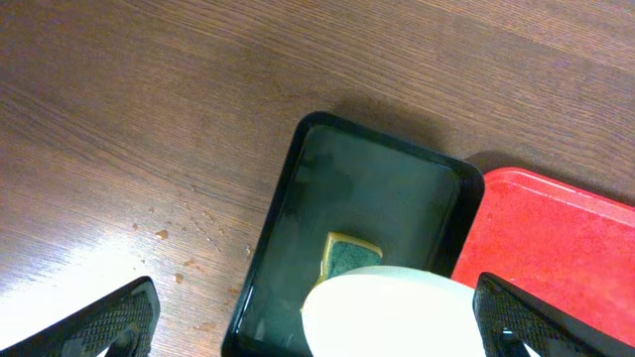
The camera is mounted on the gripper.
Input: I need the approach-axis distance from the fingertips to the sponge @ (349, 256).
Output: To be level with the sponge @ (349, 256), the gripper must still advance 18.3 cm.
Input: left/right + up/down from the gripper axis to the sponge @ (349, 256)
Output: Aligning the claw with the sponge @ (349, 256) in the end effector's frame takes 3.0 cm right and 13.8 cm down.
